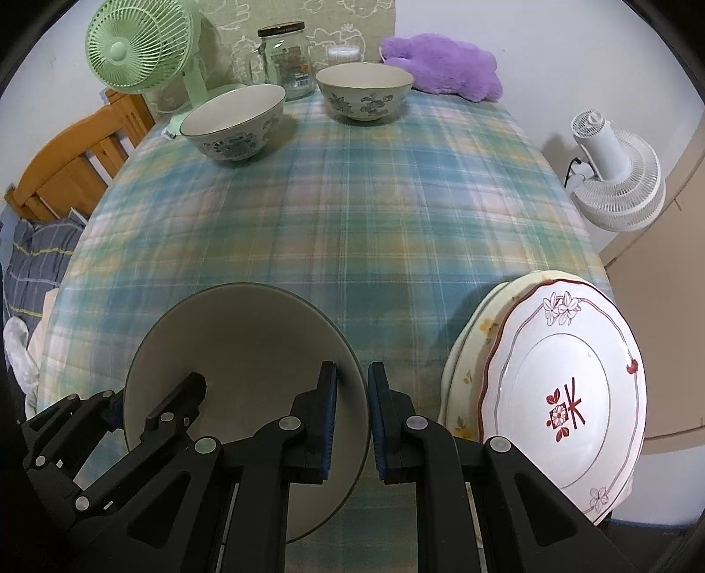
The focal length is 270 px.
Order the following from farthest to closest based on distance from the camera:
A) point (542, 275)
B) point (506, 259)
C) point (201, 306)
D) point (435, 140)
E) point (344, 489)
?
point (435, 140) > point (506, 259) > point (542, 275) > point (201, 306) > point (344, 489)

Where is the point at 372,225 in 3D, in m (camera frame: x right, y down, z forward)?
(0.019, -0.066, 0.225)

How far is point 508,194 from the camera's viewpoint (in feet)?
0.805

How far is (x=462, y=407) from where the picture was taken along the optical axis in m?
0.124

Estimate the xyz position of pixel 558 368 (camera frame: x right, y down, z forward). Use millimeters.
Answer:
(145, 46, 144)

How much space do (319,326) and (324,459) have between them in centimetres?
6.3

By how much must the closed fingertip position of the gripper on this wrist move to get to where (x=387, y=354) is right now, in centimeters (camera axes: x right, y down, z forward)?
(2.4, -0.1, 5.1)

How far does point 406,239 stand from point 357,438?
165 millimetres

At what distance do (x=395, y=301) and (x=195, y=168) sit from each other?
297mm

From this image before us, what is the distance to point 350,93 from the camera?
0.762ft

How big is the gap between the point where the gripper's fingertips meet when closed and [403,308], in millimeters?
81

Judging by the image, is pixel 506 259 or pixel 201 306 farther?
pixel 506 259

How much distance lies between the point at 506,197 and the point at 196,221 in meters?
0.326

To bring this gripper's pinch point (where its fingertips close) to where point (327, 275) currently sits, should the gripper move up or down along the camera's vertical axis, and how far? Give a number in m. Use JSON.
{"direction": "up", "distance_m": 0.057}

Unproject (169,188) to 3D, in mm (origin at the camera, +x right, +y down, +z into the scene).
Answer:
(-225, -141, 263)

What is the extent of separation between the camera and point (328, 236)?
0.221m

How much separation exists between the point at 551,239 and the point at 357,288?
0.701 ft

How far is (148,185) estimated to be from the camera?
272 millimetres

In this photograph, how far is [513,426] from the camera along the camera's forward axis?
0.133 meters

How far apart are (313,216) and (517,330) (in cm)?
18.5

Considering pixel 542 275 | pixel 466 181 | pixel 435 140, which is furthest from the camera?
pixel 435 140

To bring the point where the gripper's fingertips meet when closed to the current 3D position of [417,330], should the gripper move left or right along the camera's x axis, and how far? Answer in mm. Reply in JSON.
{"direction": "right", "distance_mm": 46}

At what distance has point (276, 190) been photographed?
9.70 inches

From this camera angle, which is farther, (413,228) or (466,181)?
(466,181)

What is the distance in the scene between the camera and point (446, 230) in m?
0.223

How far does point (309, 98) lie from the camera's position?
0.341 metres

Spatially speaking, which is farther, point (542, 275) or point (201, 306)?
point (542, 275)
